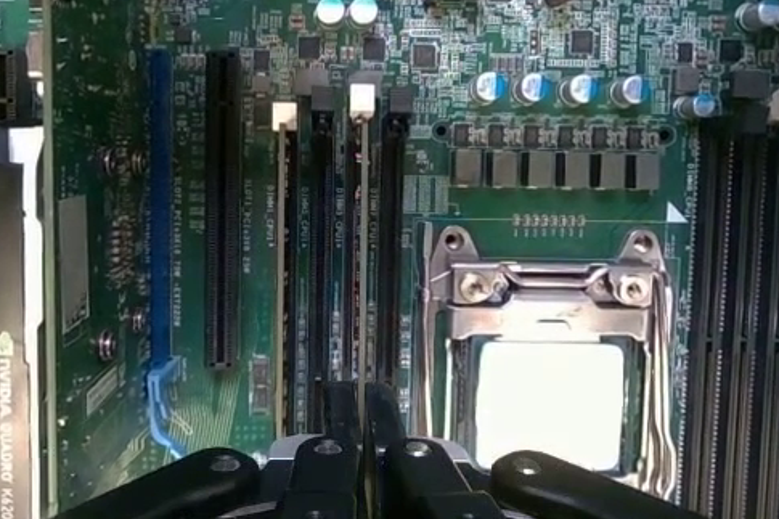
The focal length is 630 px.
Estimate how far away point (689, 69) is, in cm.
18.2
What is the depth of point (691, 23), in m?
0.18
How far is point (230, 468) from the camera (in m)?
0.10
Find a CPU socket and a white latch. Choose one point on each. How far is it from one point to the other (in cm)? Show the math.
CPU socket: at (548, 370), depth ≈ 18.2 cm
White latch: at (362, 102), depth ≈ 16.5 cm
Offset across the image ≈ 9.3 cm
Depth offset = 18.2 - 16.5 = 1.7 cm
Straight-line distance = sqrt(offset across the image^2 + depth offset^2) = sqrt(9.3^2 + 1.7^2) = 9.5 cm
